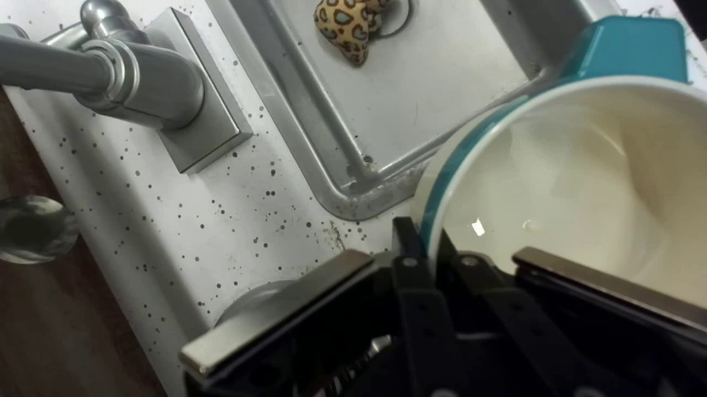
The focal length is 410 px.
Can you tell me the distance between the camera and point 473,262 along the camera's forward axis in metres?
0.127

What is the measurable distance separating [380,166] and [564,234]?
0.545 feet

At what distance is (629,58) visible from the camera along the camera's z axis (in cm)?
13.4

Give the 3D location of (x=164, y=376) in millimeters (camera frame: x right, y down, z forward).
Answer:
(-144, 136, 309)

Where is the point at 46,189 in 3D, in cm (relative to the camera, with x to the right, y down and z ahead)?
(-23.6, -0.7, 31.2)

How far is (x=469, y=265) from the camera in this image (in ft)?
0.412

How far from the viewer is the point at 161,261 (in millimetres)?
300

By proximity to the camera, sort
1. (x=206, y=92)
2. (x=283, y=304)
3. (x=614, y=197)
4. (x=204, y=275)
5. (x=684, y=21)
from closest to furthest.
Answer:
(x=283, y=304) < (x=614, y=197) < (x=684, y=21) < (x=206, y=92) < (x=204, y=275)

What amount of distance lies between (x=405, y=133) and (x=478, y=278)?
0.214 metres

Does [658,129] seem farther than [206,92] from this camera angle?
No

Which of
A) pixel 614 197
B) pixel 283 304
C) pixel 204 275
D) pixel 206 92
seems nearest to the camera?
pixel 283 304

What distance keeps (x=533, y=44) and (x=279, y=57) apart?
191mm

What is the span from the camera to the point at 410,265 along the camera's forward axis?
12.5 centimetres

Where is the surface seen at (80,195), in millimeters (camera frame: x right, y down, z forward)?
(-210, -3, 312)

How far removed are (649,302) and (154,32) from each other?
292mm

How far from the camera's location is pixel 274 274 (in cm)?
27.5

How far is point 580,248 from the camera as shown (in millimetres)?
179

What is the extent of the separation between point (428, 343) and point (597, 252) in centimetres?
13.0

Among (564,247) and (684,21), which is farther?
(684,21)

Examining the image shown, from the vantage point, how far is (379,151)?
1.064 feet

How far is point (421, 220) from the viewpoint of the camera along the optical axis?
151 mm

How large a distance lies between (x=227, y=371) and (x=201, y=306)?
0.762 ft

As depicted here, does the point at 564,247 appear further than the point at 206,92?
No
